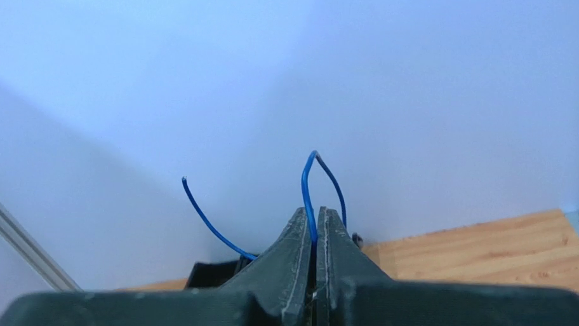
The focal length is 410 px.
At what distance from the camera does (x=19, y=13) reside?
0.676 m

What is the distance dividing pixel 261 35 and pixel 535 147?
0.517m

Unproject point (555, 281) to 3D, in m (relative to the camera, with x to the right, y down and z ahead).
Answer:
(0.449, 0.200, 0.655)

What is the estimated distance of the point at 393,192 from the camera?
79.5cm

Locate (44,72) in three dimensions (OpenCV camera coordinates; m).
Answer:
(-0.421, -0.156, 0.729)

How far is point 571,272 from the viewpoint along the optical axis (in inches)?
25.88

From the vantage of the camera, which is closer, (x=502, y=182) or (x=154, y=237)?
(x=502, y=182)

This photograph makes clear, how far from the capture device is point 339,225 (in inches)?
4.75

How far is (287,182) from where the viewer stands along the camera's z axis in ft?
2.649

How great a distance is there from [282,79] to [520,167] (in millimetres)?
466

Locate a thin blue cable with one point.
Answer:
[305, 182]

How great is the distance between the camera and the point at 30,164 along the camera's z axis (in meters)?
0.849

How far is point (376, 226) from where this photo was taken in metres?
0.848

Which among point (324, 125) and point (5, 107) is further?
point (5, 107)

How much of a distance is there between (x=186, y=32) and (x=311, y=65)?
20.6cm

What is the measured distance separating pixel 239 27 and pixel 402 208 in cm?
46.2

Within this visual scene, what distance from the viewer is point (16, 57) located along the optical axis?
719mm

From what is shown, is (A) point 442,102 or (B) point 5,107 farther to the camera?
(B) point 5,107
